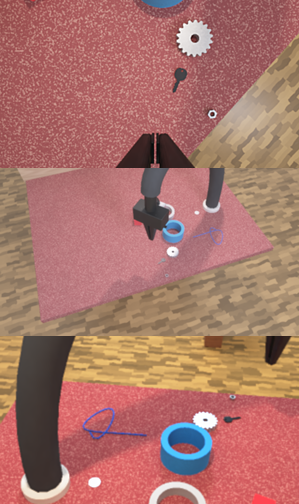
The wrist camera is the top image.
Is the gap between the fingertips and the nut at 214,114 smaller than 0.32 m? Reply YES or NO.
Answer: YES.
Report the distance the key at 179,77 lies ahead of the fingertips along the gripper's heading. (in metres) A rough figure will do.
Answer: 0.17 m.
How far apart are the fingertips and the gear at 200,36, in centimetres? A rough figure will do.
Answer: 20 cm.
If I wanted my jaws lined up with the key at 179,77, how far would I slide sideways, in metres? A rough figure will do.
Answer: 0.04 m right.
